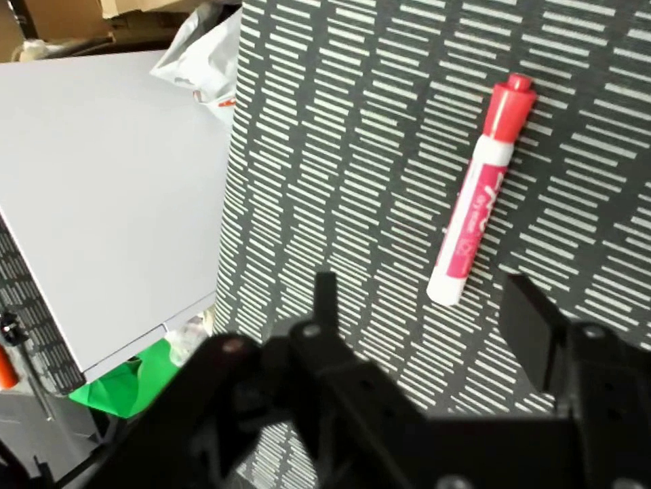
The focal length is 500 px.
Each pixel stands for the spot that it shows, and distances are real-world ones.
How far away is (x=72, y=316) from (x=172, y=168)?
0.30 metres

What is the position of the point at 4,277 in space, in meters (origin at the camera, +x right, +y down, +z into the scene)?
(-0.435, 0.045, 0.675)

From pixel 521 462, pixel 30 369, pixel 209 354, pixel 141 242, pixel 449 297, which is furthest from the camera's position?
pixel 141 242

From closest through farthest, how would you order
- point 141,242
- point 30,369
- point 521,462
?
point 521,462, point 30,369, point 141,242

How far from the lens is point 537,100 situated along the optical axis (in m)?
0.22

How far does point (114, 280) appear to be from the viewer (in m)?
0.77

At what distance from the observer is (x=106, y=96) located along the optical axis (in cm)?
80.6

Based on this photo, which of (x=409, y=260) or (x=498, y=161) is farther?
(x=409, y=260)

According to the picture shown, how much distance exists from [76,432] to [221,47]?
6.908 feet

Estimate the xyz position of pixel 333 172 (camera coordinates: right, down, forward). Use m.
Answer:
(0.005, -0.042, 0.292)

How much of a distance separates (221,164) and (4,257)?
0.41 m

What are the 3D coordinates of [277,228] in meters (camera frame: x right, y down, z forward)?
(-0.032, -0.011, 0.331)

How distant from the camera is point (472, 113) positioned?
0.780 feet

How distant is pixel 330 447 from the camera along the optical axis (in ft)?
0.34

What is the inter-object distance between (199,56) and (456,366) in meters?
0.60

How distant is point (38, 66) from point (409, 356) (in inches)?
28.47

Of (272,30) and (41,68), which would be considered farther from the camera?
(41,68)

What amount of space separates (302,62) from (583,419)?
0.24 m

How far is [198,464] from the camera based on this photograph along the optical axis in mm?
87

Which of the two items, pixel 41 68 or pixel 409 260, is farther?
pixel 41 68

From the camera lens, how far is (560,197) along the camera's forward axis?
23.1cm

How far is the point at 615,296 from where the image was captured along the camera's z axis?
234mm

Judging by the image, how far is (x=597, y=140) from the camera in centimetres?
21.4
